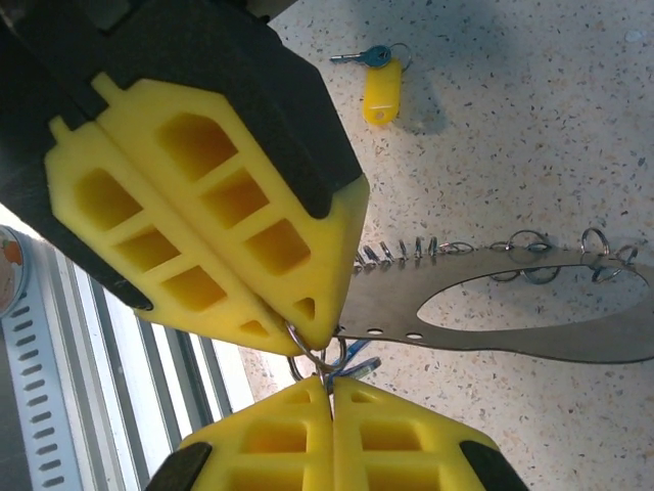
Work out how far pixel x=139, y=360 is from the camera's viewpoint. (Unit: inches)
10.5 in

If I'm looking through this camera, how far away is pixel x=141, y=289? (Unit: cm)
7.9 cm

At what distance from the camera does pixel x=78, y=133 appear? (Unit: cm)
6.3 cm

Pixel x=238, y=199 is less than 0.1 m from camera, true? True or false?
True

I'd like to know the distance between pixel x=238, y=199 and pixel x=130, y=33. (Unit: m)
0.030 m

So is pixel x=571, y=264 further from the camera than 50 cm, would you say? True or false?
False

